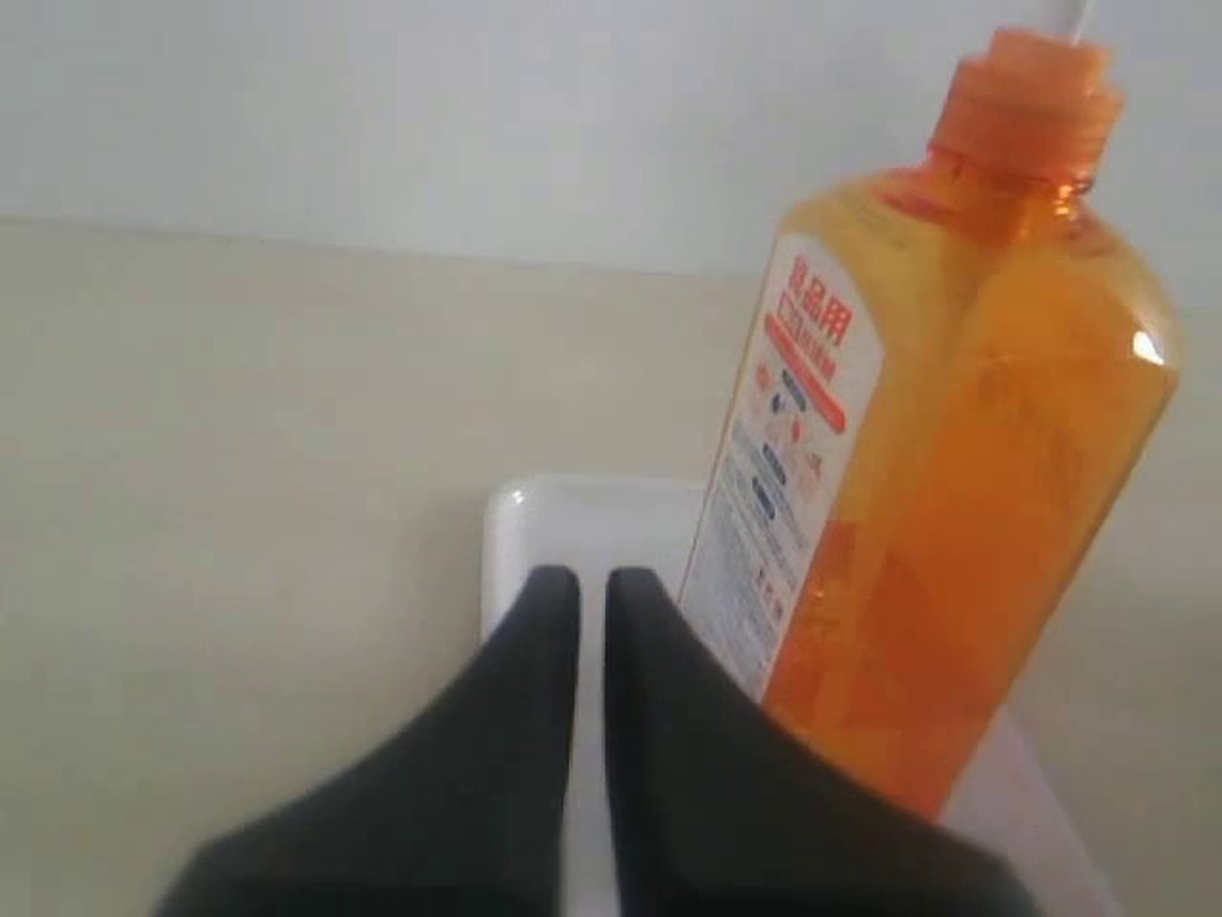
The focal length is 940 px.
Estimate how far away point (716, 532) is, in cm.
27.1
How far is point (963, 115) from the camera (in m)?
0.21
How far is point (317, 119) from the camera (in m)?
0.62
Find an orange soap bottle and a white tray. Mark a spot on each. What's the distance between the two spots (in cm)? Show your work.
Orange soap bottle: at (936, 480), depth ≈ 20.6 cm
White tray: at (575, 526), depth ≈ 43.4 cm
Difference across the image ≈ 9.4 cm
Depth difference = 43.4 - 20.6 = 22.8 cm
Distance = √(difference across the image² + depth difference²) = √(9.4² + 22.8²) = 24.7 cm
